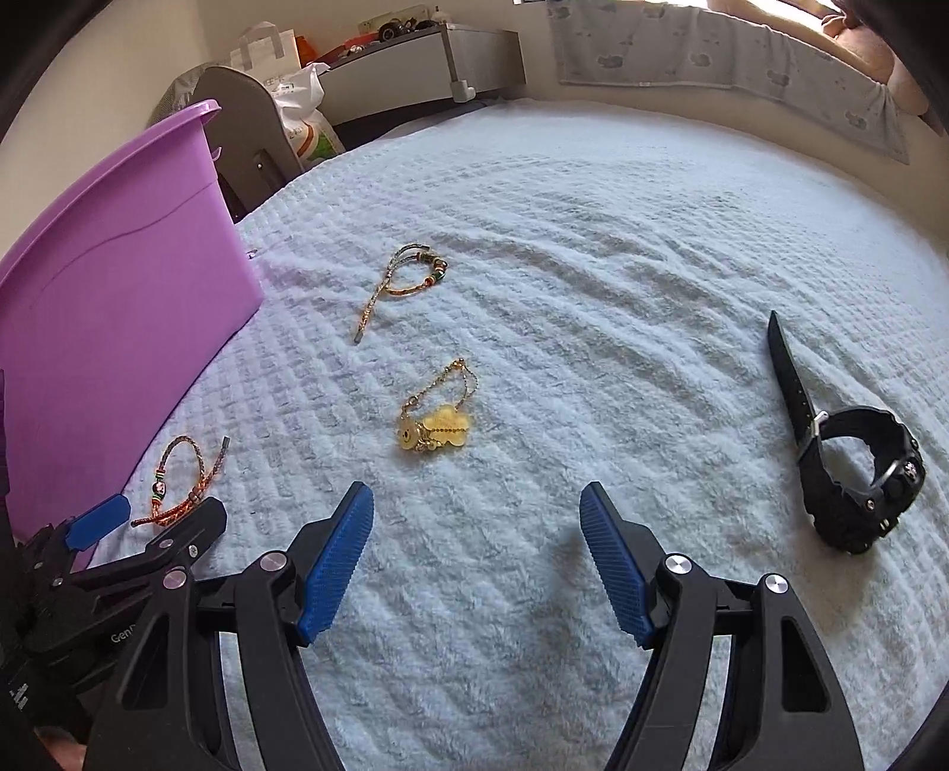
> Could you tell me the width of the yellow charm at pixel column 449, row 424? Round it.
2 cm, roughly.
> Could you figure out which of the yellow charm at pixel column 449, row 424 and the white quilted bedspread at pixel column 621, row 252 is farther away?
The white quilted bedspread is the more distant one.
